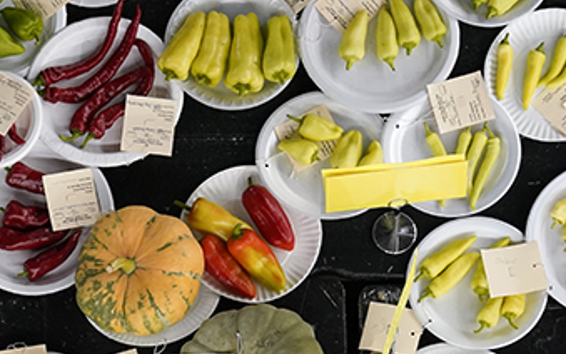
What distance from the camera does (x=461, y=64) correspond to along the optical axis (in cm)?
307

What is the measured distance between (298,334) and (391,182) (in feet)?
1.78

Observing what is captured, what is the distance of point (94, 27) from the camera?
2822mm

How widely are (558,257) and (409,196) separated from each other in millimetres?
550

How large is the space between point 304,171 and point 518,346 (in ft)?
2.78

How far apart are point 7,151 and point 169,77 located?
548 mm

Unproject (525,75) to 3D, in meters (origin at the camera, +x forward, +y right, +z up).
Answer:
(3.04, 0.75, 0.31)

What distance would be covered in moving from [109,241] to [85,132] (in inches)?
15.7

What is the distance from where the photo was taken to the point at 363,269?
9.36 feet

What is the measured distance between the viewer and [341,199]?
9.05ft

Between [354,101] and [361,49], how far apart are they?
0.53 feet

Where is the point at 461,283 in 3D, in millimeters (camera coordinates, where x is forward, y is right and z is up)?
(2908, 546, -334)

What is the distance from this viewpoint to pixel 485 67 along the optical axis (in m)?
3.04

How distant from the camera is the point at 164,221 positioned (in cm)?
255

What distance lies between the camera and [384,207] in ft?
9.60

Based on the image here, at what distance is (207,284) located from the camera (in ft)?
8.80

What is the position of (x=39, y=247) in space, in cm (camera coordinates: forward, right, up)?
(269, -74, -21)

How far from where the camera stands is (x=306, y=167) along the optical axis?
2.86m
